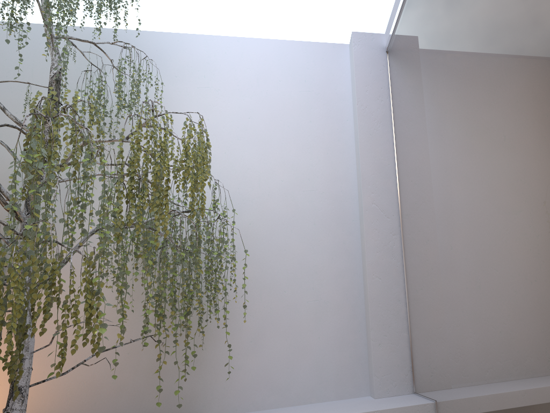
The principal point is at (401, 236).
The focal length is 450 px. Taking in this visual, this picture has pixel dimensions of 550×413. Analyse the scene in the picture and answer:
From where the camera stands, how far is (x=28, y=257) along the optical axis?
6.30 ft

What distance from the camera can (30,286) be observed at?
1.68 metres

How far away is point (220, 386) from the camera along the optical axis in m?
3.16

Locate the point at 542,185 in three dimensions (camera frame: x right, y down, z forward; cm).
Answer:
(49, -18, 159)

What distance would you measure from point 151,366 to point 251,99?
213cm

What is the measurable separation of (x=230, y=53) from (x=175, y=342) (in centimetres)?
241

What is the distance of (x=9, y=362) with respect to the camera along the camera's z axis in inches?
69.0

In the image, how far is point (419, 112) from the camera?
300 centimetres

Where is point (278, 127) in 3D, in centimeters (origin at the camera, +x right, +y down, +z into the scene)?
(-102, -89, 367)

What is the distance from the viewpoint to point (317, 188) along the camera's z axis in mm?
3635

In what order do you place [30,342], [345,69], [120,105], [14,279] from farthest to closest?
[345,69]
[120,105]
[30,342]
[14,279]

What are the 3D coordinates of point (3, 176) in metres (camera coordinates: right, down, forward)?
(-2.76, -0.42, 3.12)

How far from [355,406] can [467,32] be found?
230 centimetres

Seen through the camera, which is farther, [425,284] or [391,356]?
[391,356]

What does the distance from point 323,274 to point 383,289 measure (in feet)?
1.62

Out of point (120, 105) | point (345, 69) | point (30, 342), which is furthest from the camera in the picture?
point (345, 69)

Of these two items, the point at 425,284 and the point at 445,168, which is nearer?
the point at 445,168

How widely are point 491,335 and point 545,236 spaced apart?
24.6 inches

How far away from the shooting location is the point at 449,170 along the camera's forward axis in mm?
2473

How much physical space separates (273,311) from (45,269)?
1.73m

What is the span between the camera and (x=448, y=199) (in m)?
2.51

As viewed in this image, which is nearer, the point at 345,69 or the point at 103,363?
the point at 103,363

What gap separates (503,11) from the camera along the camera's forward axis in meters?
1.84
